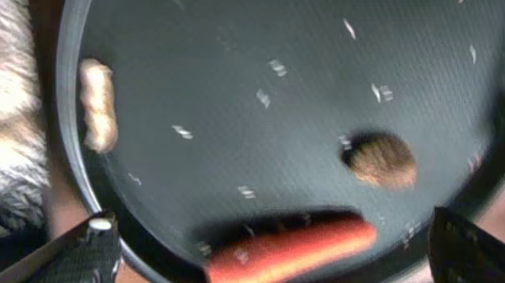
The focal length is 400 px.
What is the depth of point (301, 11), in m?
0.245
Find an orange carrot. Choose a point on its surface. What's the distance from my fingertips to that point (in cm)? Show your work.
Where the fingertips would meet: pixel (272, 231), depth ≈ 9.5 cm
Orange carrot: pixel (255, 265), depth ≈ 25.9 cm
Ahead = object depth − fingertip depth = 25.9 − 9.5 = 16.4 cm
Right of the fingertips ≈ -1.3 cm
Down from the fingertips ≈ 8.0 cm
Total distance = √(ahead² + right² + down²) = √(16.4² + (-1.3)² + 8.0²) = 18.3 cm
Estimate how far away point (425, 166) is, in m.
0.326
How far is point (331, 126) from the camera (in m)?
0.281
